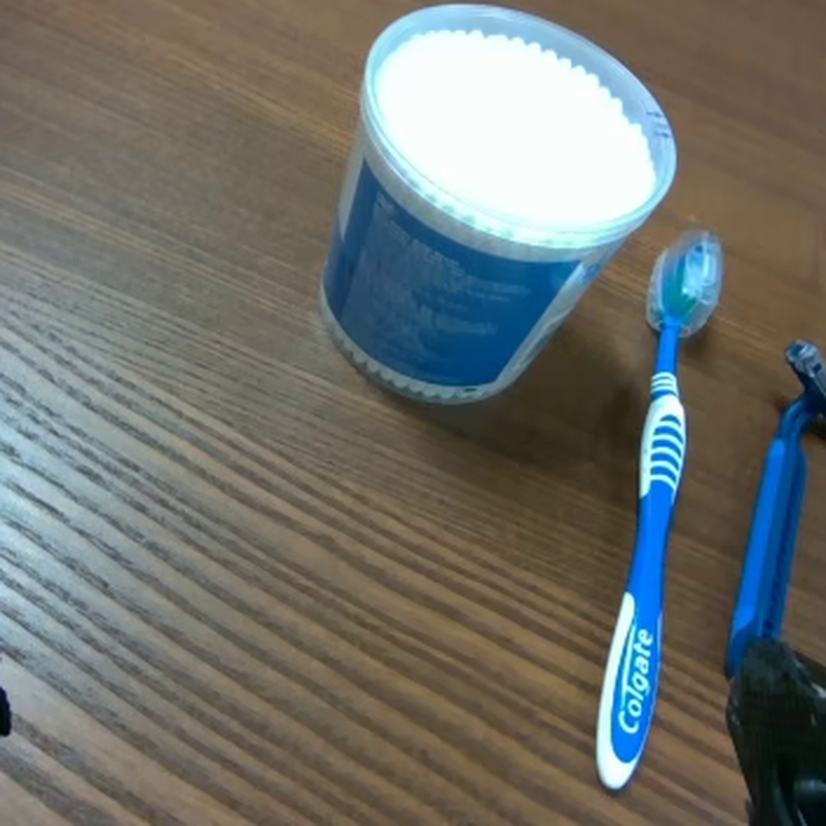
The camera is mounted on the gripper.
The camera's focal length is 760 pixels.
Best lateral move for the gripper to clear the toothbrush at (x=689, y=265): left.
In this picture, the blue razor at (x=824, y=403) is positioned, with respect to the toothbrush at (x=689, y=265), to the right.
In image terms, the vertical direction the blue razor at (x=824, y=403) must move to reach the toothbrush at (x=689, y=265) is up.
